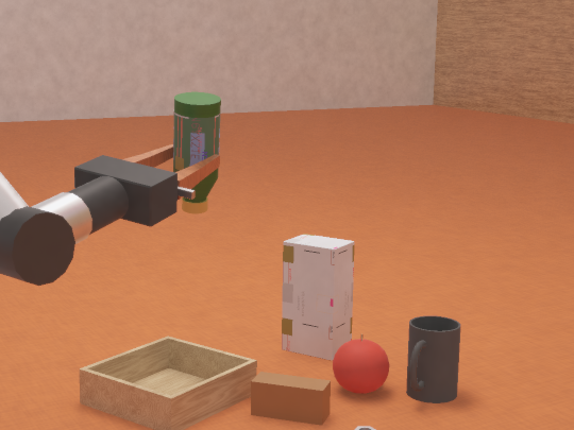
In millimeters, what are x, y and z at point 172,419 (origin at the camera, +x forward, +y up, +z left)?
(1236, -260, 145)

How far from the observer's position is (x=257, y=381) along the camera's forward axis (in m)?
1.294

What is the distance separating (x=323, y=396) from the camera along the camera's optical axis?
1272 mm

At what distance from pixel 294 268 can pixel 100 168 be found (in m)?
0.580

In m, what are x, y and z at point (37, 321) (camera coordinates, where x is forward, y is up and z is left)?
(1.685, -0.184, 0.431)

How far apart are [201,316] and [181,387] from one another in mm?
339

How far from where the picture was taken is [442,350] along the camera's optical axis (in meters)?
1.340

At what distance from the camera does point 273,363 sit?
149.9cm

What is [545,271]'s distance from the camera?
207.3cm

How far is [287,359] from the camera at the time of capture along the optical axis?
4.980 feet

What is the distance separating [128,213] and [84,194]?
0.065m

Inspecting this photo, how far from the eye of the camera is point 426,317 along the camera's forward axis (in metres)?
1.401

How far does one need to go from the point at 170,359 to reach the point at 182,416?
217mm

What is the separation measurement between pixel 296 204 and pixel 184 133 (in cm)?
168.6

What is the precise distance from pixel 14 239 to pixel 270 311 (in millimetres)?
972

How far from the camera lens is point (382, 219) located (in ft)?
8.456

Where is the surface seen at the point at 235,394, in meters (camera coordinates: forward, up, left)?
(1.337, -0.246, 0.071)

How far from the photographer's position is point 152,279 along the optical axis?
1.958 m
